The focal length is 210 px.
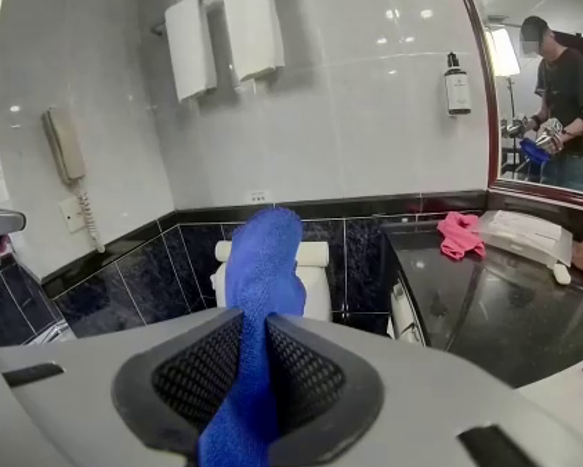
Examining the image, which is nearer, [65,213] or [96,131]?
[65,213]

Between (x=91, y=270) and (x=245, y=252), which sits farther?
(x=91, y=270)

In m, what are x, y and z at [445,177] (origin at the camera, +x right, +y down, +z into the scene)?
(0.465, -0.151, 0.557)

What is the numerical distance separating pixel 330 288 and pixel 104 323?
794 mm

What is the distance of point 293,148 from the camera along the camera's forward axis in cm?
61.1

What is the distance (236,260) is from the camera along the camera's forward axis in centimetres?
12.1

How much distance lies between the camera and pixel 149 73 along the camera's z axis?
0.561m

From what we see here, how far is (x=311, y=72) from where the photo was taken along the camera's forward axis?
1.646ft

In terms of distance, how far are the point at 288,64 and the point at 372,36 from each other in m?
0.257

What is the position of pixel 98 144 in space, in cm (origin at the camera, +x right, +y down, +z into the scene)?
(-59.6, -26.5, 44.7)

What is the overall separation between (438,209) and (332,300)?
1.625ft

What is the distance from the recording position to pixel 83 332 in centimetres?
41.7

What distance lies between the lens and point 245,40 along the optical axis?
413mm

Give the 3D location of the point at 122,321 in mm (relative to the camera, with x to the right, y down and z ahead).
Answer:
(-555, 321, 557)

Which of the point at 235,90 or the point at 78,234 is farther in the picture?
the point at 235,90

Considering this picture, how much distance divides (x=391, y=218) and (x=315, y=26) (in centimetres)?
62.0

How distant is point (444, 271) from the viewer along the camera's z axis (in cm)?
41.5

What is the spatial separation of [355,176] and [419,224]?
249 mm

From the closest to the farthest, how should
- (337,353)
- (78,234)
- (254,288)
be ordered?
(337,353)
(254,288)
(78,234)

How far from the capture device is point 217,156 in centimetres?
66.9

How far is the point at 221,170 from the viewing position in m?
0.688

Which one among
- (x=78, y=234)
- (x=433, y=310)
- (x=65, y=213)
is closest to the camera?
(x=433, y=310)

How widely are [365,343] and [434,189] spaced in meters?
0.661
